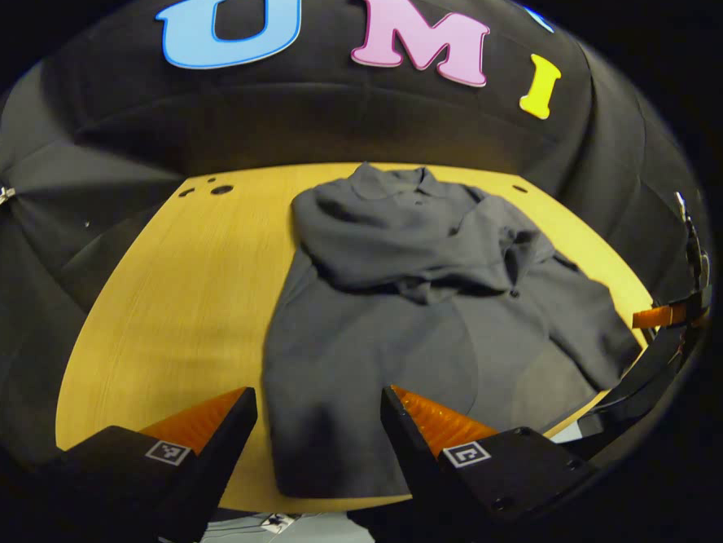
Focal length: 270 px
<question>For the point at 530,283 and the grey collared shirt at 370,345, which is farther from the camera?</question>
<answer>Looks like the point at 530,283.</answer>
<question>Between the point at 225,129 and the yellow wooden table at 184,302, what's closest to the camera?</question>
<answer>The yellow wooden table at 184,302, it seems.</answer>
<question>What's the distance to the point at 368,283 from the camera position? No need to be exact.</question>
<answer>Estimated at 11 inches.</answer>
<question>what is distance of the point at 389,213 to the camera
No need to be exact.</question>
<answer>The point at 389,213 sits about 13 inches away.</answer>
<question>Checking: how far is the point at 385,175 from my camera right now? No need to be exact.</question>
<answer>The depth is 23 inches.</answer>
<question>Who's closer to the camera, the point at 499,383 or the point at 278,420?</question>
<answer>I'd say the point at 278,420.</answer>
